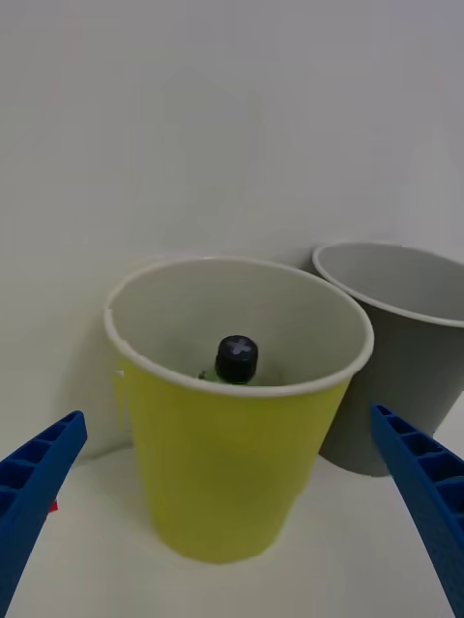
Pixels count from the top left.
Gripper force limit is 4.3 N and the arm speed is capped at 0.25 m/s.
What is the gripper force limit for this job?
4.3 N

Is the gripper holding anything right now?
No, its blue fingers are open with nothing gripped between them.

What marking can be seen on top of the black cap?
There is a lighter grey cross or X-shaped mark on it.

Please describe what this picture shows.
Two open tapered containers, one yellow-green with a black-capped object inside and one grey, stand on a white surface by a pale wall, with blue gripper fingers at both sides.

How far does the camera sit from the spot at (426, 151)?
Roughly 0.468 metres.

